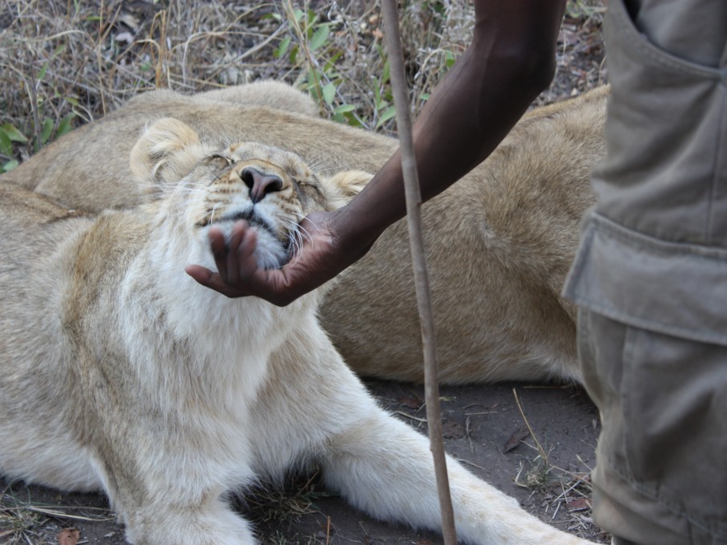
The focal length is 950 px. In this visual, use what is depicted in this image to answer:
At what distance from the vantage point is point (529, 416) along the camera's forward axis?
4.08 m

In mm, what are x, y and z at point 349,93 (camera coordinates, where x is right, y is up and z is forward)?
(-84, 1108, 5859)

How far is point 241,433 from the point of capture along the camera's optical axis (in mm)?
3283

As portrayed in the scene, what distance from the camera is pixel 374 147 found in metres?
4.37

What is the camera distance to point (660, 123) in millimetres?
1598

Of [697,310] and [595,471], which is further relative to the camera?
[595,471]

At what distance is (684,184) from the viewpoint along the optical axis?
5.15 ft

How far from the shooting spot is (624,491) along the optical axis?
180 cm

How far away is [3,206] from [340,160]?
1479mm

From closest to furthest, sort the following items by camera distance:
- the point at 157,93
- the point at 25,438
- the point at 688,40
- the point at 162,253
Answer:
the point at 688,40 < the point at 162,253 < the point at 25,438 < the point at 157,93

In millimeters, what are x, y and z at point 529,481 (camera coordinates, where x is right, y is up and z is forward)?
(639, -807, 3651)

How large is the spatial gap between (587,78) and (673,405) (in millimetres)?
4756

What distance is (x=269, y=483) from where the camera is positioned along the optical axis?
11.7ft

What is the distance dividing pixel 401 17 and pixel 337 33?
1.78ft

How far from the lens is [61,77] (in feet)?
18.9

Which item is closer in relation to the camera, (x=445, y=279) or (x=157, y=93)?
(x=445, y=279)

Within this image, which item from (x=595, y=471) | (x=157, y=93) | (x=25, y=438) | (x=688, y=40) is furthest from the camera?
(x=157, y=93)

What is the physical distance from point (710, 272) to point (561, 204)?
256 cm

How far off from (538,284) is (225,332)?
169 cm

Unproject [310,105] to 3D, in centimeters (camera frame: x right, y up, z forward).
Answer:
(-31, 98, 551)

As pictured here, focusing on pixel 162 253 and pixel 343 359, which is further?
pixel 343 359

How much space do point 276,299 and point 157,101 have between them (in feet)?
9.23

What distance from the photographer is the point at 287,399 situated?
3.44 m
